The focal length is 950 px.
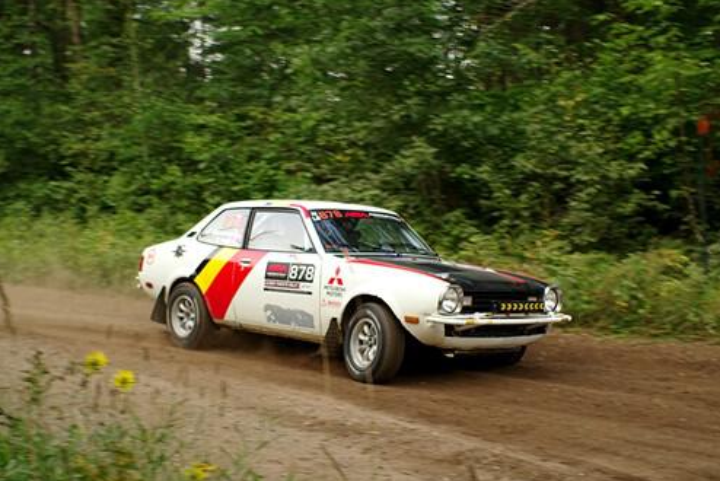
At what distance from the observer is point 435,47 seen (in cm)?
1630

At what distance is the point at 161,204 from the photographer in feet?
67.2

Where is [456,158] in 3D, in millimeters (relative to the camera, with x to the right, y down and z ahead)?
(1638, -1391, 16219)

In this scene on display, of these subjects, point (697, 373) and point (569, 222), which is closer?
point (697, 373)

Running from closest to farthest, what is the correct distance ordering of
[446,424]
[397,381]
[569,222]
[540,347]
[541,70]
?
1. [446,424]
2. [397,381]
3. [540,347]
4. [569,222]
5. [541,70]

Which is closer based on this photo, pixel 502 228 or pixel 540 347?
pixel 540 347

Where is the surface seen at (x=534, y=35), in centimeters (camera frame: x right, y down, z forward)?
(329, -386, 1820)

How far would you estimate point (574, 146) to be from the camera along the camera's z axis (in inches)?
574

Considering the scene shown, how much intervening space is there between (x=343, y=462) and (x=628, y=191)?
9592 millimetres

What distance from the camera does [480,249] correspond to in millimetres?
14510

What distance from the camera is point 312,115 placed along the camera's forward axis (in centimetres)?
1777

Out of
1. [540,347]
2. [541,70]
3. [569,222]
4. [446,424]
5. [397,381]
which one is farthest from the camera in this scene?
[541,70]

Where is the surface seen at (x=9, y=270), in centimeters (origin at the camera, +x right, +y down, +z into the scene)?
(-620, 53, 1670)

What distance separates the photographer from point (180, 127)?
69.4 feet

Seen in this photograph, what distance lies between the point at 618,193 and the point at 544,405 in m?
7.28

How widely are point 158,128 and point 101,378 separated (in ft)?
45.4

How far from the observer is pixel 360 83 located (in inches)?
653

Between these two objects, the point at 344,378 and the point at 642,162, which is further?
the point at 642,162

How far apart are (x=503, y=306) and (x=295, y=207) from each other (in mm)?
2494

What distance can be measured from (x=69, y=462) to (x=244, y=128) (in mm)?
16718

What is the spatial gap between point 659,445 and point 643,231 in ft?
27.1

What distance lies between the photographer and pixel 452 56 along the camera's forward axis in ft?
54.6

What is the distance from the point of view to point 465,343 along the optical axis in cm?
838
